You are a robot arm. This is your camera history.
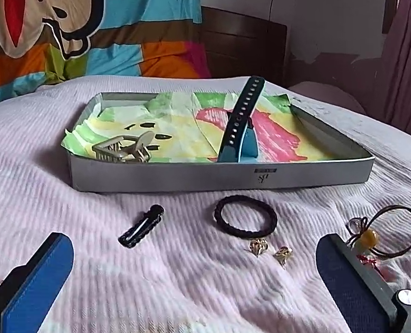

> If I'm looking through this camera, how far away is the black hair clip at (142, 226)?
230 mm
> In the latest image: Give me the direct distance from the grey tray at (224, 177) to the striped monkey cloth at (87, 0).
1548 mm
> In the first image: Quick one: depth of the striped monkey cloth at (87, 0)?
1317 mm
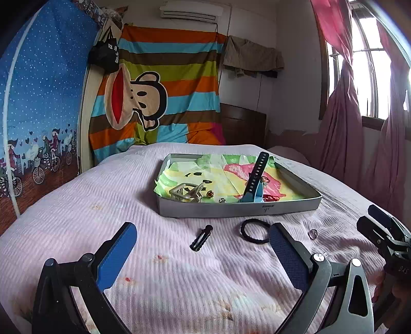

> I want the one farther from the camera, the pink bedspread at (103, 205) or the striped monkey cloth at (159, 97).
The striped monkey cloth
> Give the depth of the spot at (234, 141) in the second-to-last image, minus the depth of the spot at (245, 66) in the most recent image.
-1223 mm
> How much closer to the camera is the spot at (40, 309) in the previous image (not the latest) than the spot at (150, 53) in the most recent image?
1182 mm
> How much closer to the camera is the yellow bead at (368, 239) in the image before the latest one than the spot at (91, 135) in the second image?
897 mm
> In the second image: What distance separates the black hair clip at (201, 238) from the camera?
217 mm
